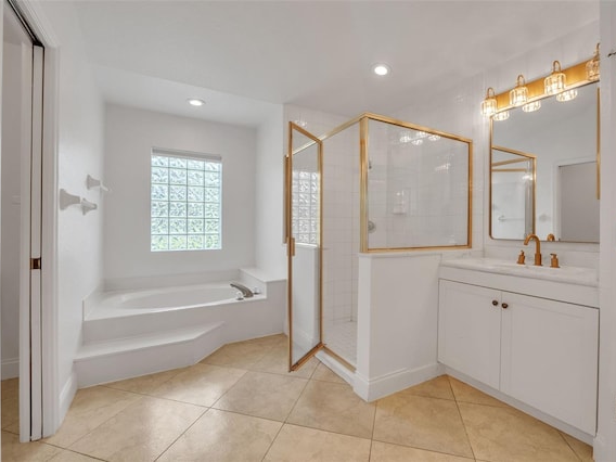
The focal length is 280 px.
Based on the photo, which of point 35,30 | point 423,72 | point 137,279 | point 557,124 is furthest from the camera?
point 137,279

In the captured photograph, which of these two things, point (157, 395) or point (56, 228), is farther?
point (157, 395)

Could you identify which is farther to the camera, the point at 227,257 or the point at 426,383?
the point at 227,257

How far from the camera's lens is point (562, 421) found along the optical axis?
1.45 m

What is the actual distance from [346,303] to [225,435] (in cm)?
163

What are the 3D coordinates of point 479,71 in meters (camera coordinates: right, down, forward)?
(1.40, -1.30, 2.27)

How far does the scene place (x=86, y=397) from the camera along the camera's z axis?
1.89 metres

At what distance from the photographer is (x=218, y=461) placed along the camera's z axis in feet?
4.42

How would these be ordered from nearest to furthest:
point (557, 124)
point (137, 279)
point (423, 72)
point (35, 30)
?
1. point (35, 30)
2. point (557, 124)
3. point (423, 72)
4. point (137, 279)

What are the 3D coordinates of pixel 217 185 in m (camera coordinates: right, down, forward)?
(-1.19, -0.59, 3.79)

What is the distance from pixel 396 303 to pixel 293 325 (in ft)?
2.73

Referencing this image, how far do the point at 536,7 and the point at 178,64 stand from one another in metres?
2.44

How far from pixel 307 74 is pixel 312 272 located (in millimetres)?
1659

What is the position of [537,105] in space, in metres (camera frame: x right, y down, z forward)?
(1.63, -0.89, 1.97)

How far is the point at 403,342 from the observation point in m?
1.93

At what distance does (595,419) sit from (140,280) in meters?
3.86

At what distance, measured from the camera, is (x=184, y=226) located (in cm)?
364

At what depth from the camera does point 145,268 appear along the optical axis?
3.38m

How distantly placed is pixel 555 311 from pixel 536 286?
0.14m

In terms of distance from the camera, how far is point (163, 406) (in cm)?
179

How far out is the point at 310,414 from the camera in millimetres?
1679

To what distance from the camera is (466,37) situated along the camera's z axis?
73.7 inches

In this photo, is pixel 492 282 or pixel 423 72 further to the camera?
pixel 423 72
